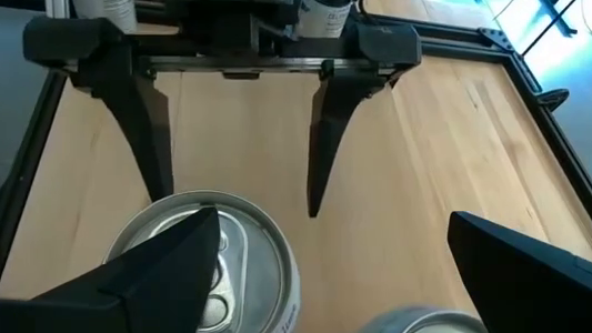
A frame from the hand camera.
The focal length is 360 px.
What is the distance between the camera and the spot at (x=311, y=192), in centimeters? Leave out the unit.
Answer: 19.0
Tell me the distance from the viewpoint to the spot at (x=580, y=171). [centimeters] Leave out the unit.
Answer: 54.1
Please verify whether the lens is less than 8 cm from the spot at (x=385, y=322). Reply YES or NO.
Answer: NO
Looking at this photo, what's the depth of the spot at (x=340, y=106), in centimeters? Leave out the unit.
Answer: 18.0
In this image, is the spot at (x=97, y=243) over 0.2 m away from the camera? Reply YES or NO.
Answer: YES
